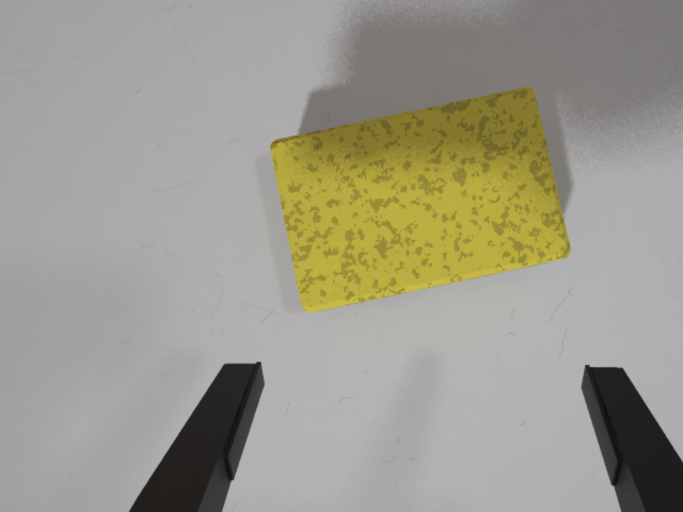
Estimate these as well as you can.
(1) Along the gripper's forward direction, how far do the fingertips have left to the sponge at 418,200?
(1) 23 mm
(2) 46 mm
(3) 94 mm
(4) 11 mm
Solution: (3)
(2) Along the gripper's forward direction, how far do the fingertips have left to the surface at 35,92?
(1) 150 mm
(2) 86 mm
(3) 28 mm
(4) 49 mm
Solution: (1)
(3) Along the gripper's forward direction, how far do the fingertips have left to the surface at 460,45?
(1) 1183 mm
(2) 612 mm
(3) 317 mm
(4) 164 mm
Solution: (4)
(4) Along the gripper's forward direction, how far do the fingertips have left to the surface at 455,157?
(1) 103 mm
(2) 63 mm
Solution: (1)
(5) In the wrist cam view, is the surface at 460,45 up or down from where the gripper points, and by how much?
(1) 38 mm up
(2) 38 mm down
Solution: (1)
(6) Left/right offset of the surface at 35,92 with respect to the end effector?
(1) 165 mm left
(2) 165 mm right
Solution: (1)
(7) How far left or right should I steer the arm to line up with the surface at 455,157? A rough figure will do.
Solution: 11 mm right.
